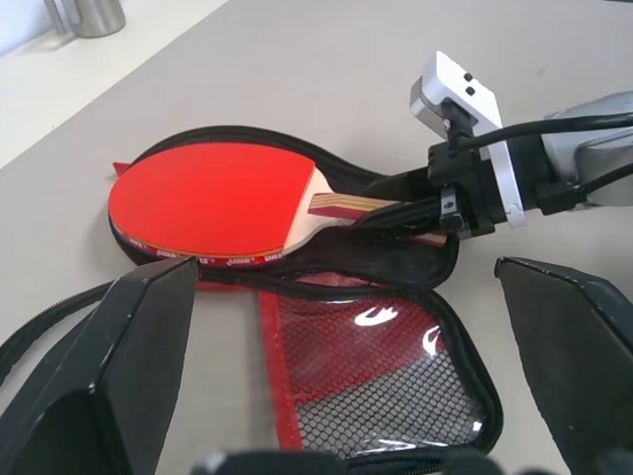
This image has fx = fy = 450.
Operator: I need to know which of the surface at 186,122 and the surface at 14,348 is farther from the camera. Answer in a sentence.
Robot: The surface at 186,122, it's more distant.
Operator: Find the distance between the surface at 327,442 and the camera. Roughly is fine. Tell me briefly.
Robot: Approximately 9 in.
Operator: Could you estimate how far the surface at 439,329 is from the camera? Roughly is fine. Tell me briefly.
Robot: Somewhere near 11 in.
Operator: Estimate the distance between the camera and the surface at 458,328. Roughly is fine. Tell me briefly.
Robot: About 11 in.
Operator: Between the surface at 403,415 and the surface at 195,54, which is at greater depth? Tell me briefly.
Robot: The surface at 195,54.
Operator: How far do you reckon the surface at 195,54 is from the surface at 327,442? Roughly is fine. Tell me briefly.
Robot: 19 in
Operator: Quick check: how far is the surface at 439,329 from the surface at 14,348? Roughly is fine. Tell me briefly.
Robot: Somewhere around 10 in.
